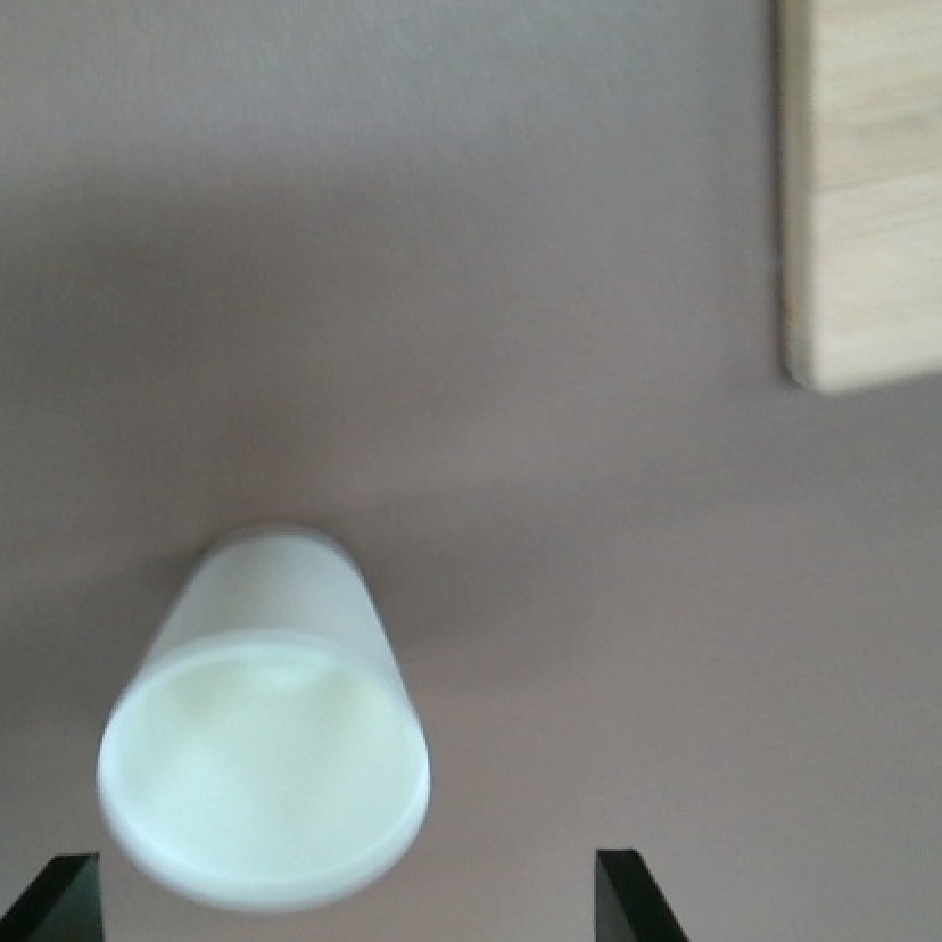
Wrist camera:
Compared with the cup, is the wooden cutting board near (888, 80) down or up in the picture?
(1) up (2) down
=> (1)
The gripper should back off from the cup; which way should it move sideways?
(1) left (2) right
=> (2)
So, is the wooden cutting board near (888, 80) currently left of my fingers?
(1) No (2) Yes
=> (1)
